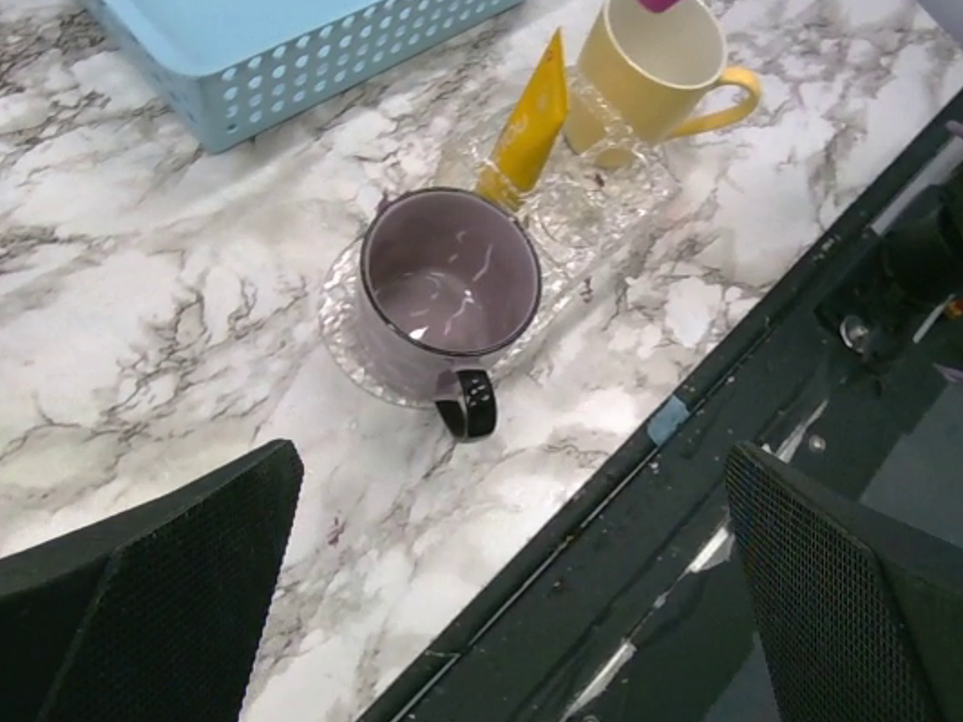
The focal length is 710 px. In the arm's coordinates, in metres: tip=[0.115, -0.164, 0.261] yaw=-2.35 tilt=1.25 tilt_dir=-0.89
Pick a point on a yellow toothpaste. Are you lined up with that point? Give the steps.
Yellow toothpaste: pixel (534, 123)
Spot straight below the gripper: (382, 565)
Gap right in the picture ≈ 0.044 m
Gap up in the picture ≈ 0.196 m
Picture right, in the arm's axes = (cos(yaw), sin(yaw)) = (cos(-2.35), sin(-2.35)) = (-0.703, -0.711)
Picture up, in the arm's axes = (-sin(yaw), cos(yaw)) = (0.711, -0.703)
Move = gap right × picture right + gap up × picture up = 0.044 × (-0.703, -0.711) + 0.196 × (0.711, -0.703) = (0.108, -0.169) m
New position = tip + move = (0.115, -0.164) + (0.108, -0.169) = (0.223, -0.333) m
Distance to move = √(0.108² + (-0.169)²) = 0.201 m
Lined up (within 0.02 m)? 0.201 ≥ 0.02, so no
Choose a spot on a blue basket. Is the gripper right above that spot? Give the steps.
Blue basket: pixel (250, 24)
Spot straight below the gripper: (382, 565)
Gap right in the picture ≈ -0.110 m
Gap up in the picture ≈ 0.326 m
Picture right, in the arm's axes = (cos(yaw), sin(yaw)) = (cos(-2.35), sin(-2.35)) = (-0.703, -0.711)
Picture up, in the arm's axes = (-sin(yaw), cos(yaw)) = (0.711, -0.703)
Move = gap right × picture right + gap up × picture up = -0.110 × (-0.703, -0.711) + 0.326 × (0.711, -0.703) = (0.309, -0.151) m
New position = tip + move = (0.115, -0.164) + (0.309, -0.151) = (0.424, -0.315) m
Distance to move = √(0.309² + (-0.151)²) = 0.344 m
Lined up (within 0.02 m)? 0.344 ≥ 0.02, so no
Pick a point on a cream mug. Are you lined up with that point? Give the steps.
Cream mug: pixel (685, 69)
Spot straight below the gripper: (382, 565)
Gap right in the picture ≈ 0.159 m
Gap up in the picture ≈ 0.306 m
Picture right, in the arm's axes = (cos(yaw), sin(yaw)) = (cos(-2.35), sin(-2.35)) = (-0.703, -0.711)
Picture up, in the arm's axes = (-sin(yaw), cos(yaw)) = (0.711, -0.703)
Move = gap right × picture right + gap up × picture up = 0.159 × (-0.703, -0.711) + 0.306 × (0.711, -0.703) = (0.106, -0.328) m
New position = tip + move = (0.115, -0.164) + (0.106, -0.328) = (0.221, -0.492) m
Distance to move = √(0.106² + (-0.328)²) = 0.345 m
Lined up (within 0.02 m)? 0.345 ≥ 0.02, so no
